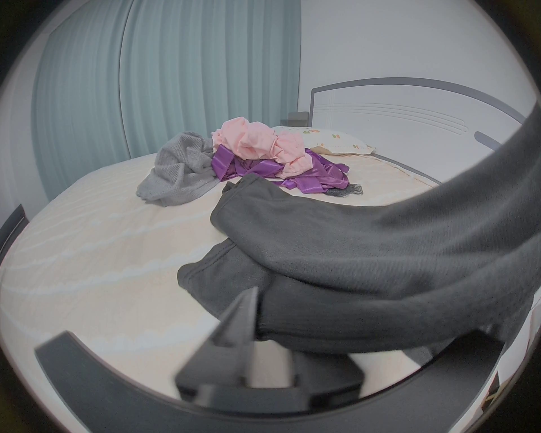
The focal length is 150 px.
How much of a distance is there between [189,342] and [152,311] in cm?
4.5

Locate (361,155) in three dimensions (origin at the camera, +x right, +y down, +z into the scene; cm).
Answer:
(48.1, -31.7, 65.4)

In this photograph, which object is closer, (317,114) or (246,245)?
(246,245)

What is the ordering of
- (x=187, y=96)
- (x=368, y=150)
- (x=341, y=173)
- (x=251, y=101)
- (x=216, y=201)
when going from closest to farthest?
(x=216, y=201)
(x=341, y=173)
(x=368, y=150)
(x=187, y=96)
(x=251, y=101)

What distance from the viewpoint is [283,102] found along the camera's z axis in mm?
1275

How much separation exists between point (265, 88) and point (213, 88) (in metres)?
0.494

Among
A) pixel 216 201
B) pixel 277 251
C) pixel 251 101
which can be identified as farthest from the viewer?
pixel 251 101

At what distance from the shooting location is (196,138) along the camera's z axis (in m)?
0.263

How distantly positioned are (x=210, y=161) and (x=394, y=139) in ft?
2.671

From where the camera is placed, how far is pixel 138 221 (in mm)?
183

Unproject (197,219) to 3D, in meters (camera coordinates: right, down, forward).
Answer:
(-0.104, 0.004, 0.196)

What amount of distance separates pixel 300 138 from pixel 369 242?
27.8 centimetres

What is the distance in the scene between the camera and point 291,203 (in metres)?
0.182

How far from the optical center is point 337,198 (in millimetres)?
257

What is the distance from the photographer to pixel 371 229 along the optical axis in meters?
0.148

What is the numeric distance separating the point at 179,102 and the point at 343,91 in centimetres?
129.8

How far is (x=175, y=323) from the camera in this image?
8.5 centimetres

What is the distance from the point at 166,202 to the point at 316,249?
246 millimetres

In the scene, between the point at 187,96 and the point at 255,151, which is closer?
the point at 255,151

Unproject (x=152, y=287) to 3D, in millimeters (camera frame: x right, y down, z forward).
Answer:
(-111, 67, 106)

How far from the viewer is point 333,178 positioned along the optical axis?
28.2 cm

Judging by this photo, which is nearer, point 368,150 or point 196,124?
point 368,150

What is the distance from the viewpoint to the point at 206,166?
28.7cm
